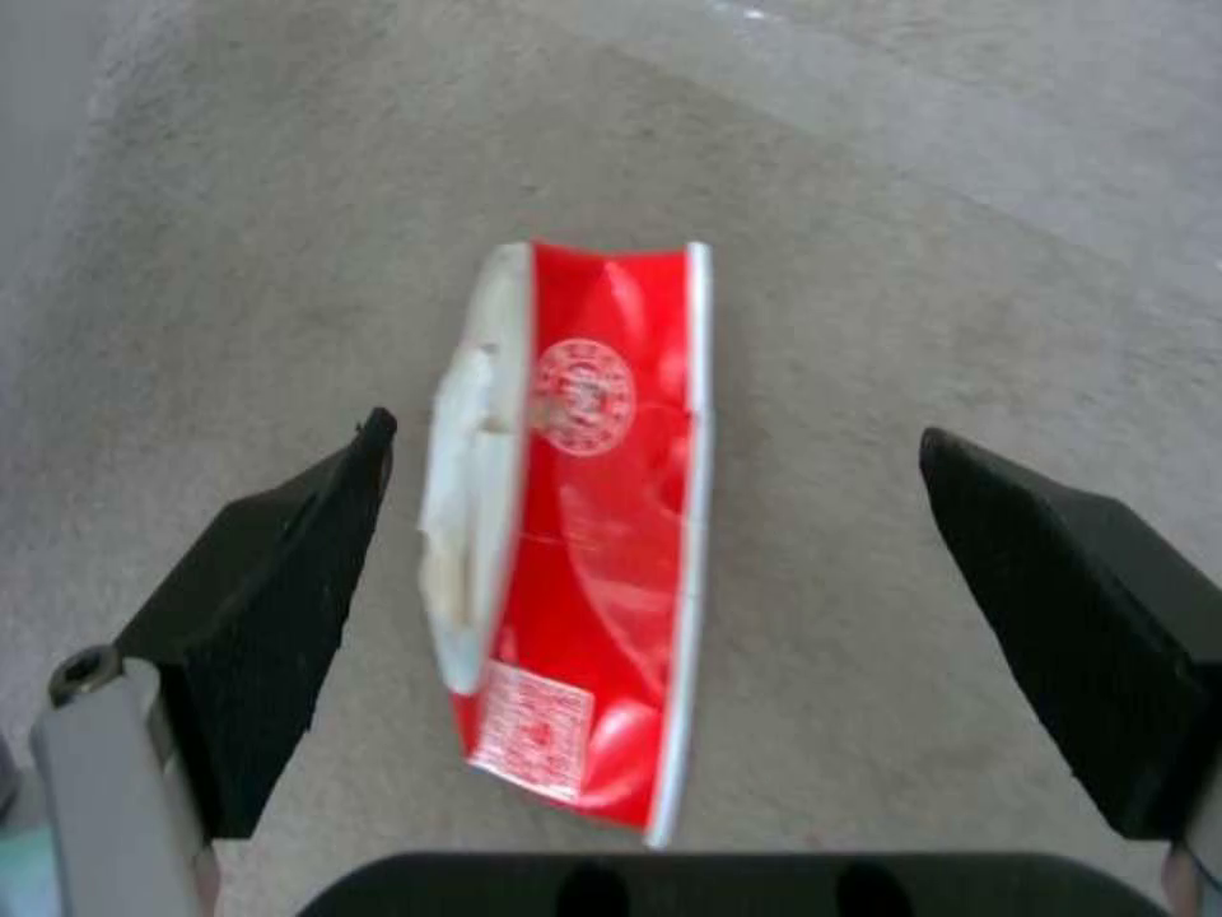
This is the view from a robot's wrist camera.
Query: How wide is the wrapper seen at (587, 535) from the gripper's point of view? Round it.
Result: 10 cm.
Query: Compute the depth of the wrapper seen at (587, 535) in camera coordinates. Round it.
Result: 21 cm.
